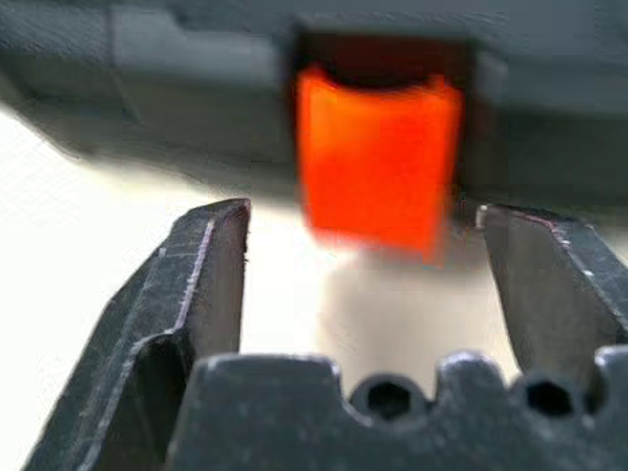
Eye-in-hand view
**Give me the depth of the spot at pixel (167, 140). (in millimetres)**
~137mm

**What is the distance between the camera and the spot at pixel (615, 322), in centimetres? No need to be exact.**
~6cm

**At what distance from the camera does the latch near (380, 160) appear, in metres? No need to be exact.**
~0.10m

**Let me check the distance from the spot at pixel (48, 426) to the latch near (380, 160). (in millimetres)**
~70mm

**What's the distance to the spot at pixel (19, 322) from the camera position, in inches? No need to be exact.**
~6in

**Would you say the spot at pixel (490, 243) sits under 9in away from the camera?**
yes

